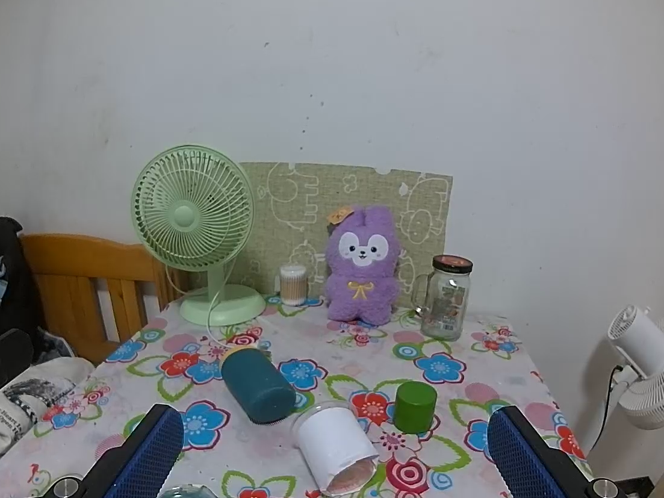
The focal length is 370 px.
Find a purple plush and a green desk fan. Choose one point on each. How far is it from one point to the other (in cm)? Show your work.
Purple plush: pixel (362, 245), depth ~ 68.0 cm
Green desk fan: pixel (192, 202), depth ~ 54.0 cm
Gap across the image ~ 28.1 cm
Depth gap = 68.0 - 54.0 = 14.0 cm
Straight-line distance = sqrt(gap across the image**2 + depth gap**2) = sqrt(28.1**2 + 14.0**2) = 31.4 cm
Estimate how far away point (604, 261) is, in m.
0.690
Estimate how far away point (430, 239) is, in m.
0.735
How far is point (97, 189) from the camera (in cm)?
76.0
